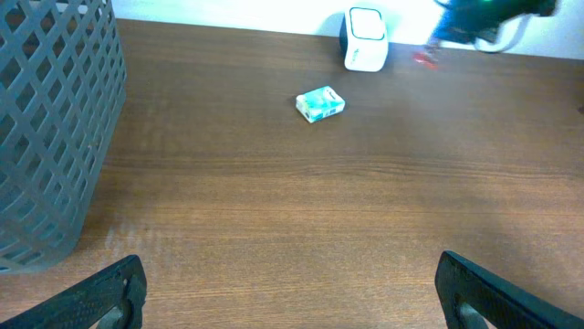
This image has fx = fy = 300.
**Identify whether the basket located at (61, 58) is left or right of the gripper in the image.
A) right
B) left**
B

**In the camera's picture, would you move the gripper up or down to point at the basket located at (61, 58)?
A) up
B) down**
A

**what's the forward distance to the basket located at (61, 58) from the fingertips along the tool axis
A) 10.5 centimetres
B) 22.2 centimetres
C) 2.4 centimetres
D) 5.0 centimetres**
B

